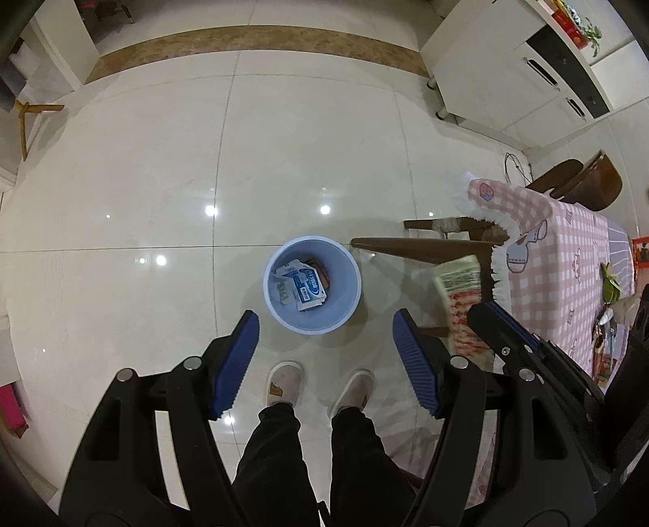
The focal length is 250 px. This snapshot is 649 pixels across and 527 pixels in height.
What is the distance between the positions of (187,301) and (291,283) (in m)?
0.371

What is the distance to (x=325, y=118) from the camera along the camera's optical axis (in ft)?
3.026

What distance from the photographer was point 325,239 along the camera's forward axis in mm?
621

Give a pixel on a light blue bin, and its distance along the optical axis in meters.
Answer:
(353, 284), 0.643 meters

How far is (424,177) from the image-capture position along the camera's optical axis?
39.34 inches

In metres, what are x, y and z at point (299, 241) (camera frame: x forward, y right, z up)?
(0.602, -0.066, 0.022)

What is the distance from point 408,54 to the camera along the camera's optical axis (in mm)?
1109

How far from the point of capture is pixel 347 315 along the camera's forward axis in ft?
1.990

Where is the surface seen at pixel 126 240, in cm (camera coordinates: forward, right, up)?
(70.3, -73.7, 3.5)

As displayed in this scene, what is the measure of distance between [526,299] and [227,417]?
96.5 cm

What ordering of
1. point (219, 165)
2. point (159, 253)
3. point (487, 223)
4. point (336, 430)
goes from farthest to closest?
point (219, 165) → point (159, 253) → point (336, 430) → point (487, 223)

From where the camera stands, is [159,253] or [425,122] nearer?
[159,253]

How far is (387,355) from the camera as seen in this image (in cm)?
88.0

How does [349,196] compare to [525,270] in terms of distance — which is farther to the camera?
[349,196]

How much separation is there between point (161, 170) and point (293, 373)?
87.8cm

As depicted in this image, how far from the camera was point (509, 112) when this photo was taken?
88.1cm

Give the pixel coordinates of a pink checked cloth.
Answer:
[567, 258]

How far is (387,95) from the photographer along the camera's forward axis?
1.013m

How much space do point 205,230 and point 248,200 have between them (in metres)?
0.181
